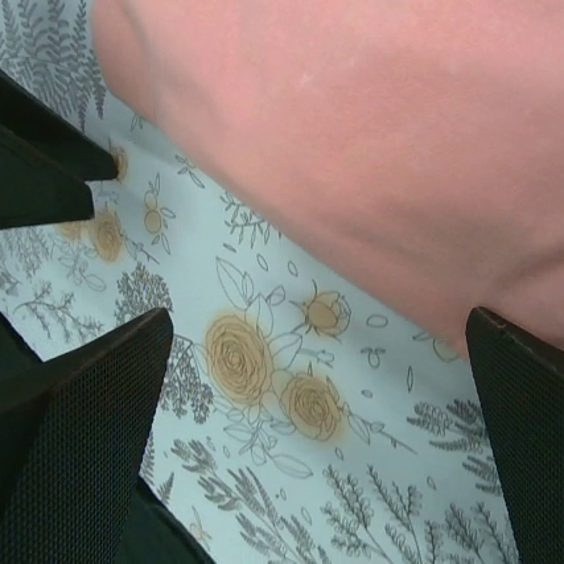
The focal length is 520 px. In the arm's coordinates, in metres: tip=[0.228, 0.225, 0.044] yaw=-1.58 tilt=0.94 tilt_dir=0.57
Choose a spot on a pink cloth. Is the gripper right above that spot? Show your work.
Pink cloth: pixel (490, 118)
Spot straight below the gripper: (379, 299)
Gap right in the image ~ 0.045 m
Gap up in the image ~ 0.054 m
Image right, in the arm's axes = (cos(yaw), sin(yaw)) = (cos(-1.58), sin(-1.58)) = (-0.009, -1.000)
Image up, in the arm's axes = (-sin(yaw), cos(yaw)) = (1.000, -0.009)
Move = gap right * image right + gap up * image up = 0.045 * (-0.009, -1.000) + 0.054 * (1.000, -0.009) = (0.054, -0.045) m
Goal = tip + move = (0.228, 0.225) + (0.054, -0.045) = (0.282, 0.180) m
Length of the move = sqrt(0.054**2 + (-0.045)**2) = 0.070 m
Lined up (within 0.02 m)? 0.070 >= 0.02, so no
